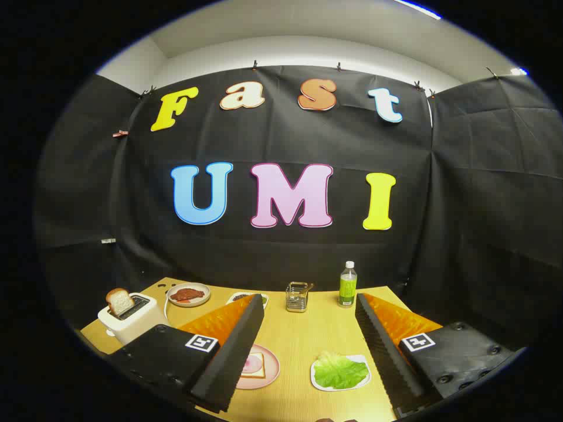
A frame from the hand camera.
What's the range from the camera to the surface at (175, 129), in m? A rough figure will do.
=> Approximately 0.88 m.
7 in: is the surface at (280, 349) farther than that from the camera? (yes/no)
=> Yes.
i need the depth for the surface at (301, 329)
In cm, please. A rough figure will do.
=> I'd say 51 cm.
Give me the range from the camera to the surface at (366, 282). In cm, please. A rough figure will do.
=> The depth is 86 cm.
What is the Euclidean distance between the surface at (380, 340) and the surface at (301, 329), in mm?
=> It's about 568 mm.
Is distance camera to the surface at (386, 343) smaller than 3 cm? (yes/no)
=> No.
